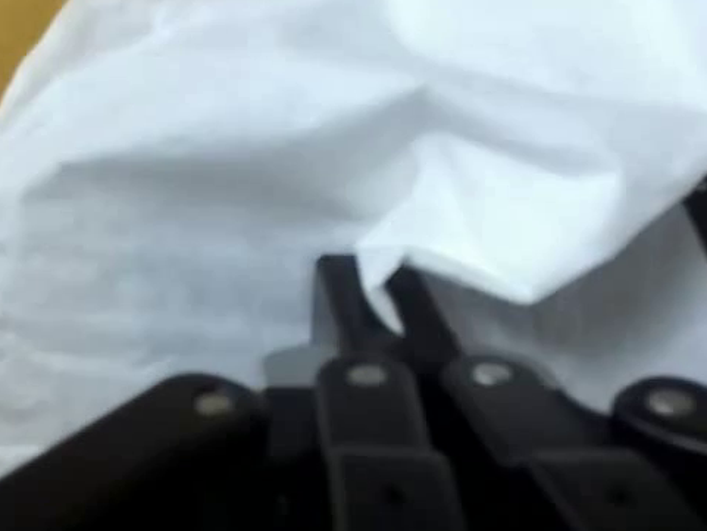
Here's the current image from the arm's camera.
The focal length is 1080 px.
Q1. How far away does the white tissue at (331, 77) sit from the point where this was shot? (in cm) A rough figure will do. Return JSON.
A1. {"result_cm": 16}

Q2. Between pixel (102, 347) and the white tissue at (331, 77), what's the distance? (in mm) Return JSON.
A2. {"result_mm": 55}

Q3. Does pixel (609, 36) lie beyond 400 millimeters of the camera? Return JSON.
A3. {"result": false}

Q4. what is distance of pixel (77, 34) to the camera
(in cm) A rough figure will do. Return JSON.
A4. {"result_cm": 17}

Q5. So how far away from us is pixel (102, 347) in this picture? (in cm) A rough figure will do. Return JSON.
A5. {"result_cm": 17}

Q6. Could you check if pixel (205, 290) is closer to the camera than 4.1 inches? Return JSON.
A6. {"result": false}

